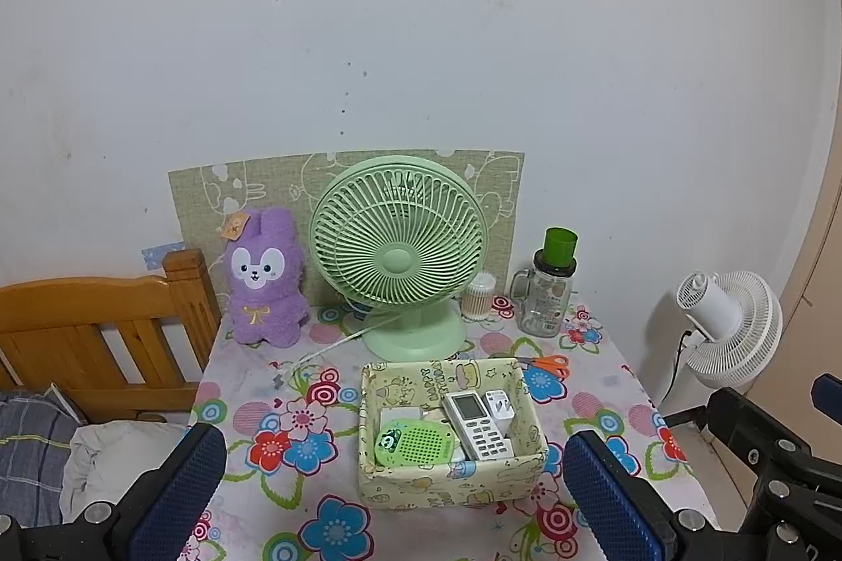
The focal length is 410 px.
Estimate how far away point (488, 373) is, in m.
0.507
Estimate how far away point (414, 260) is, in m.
0.472
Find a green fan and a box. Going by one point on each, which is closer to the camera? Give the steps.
Green fan: at (395, 228), depth: about 44.6 cm
Box: at (410, 384), depth: about 51.2 cm
Depths: 44.6 < 51.2
Closer: green fan
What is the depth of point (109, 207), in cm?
58.6
